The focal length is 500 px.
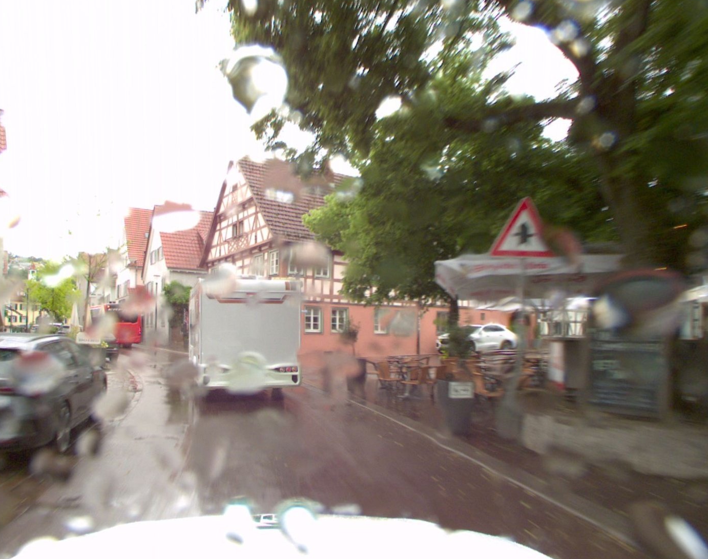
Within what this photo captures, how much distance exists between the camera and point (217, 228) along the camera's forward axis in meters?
28.4

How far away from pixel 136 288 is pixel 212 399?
41.9 metres

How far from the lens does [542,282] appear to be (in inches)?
378

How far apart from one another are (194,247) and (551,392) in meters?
34.2

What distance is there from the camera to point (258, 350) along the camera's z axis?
33.3ft

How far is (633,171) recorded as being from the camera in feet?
22.2

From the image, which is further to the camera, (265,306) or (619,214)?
(265,306)

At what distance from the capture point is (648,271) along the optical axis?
6.88 meters

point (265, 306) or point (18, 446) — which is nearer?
point (18, 446)

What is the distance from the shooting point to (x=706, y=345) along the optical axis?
21.5 feet

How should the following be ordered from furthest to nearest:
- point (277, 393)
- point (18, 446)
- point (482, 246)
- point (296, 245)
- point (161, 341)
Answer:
point (161, 341) → point (296, 245) → point (277, 393) → point (482, 246) → point (18, 446)

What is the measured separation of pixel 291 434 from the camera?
1014cm

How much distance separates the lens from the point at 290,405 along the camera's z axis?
1006cm

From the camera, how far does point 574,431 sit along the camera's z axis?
19.2 ft

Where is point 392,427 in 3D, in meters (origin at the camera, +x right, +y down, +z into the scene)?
(0.53, 2.21, 7.57)

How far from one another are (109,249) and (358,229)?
9.30 metres

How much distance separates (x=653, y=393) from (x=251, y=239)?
2127 centimetres

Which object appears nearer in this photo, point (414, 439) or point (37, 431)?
point (37, 431)

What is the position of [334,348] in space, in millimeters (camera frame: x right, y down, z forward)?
(-1130, 3329, 24165)

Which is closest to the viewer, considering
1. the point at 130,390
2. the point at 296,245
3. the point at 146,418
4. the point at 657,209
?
the point at 657,209

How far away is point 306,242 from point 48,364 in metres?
18.4

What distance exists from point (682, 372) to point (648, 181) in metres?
2.38

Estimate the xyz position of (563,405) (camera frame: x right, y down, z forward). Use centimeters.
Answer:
(268, 167, 702)
